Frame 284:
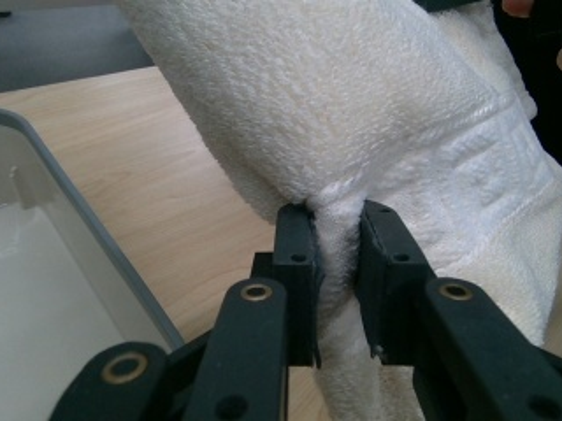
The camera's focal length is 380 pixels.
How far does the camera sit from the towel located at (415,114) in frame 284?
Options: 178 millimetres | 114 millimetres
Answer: 114 millimetres
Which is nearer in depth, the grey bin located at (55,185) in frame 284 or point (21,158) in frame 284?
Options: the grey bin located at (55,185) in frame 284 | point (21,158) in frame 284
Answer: the grey bin located at (55,185) in frame 284
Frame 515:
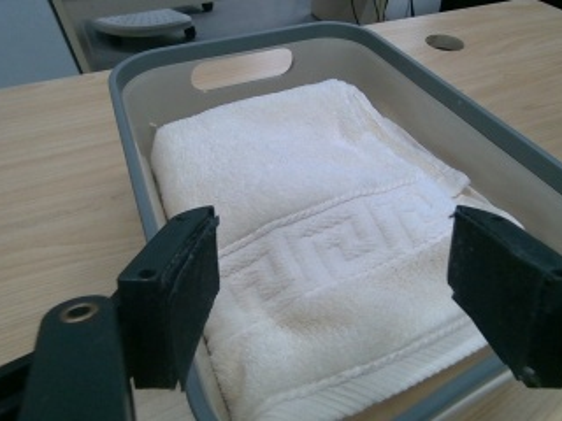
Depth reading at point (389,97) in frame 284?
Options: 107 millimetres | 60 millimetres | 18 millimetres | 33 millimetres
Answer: 107 millimetres
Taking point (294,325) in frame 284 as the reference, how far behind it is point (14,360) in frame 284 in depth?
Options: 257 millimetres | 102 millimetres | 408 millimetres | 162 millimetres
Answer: 162 millimetres
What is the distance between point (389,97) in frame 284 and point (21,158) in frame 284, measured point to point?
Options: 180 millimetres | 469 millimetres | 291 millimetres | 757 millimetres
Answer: 291 millimetres
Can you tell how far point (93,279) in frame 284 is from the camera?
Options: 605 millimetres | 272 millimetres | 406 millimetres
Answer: 272 millimetres
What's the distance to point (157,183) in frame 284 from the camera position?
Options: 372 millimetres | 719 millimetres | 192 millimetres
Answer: 372 millimetres
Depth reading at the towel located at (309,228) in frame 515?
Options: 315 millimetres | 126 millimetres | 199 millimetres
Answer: 199 millimetres
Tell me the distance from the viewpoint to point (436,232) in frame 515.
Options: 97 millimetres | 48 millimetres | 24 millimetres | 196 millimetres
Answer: 196 millimetres
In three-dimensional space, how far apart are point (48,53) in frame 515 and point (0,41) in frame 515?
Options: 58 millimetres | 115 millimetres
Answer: 115 millimetres
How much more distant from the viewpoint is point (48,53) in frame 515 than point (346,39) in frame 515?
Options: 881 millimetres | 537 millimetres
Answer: 881 millimetres
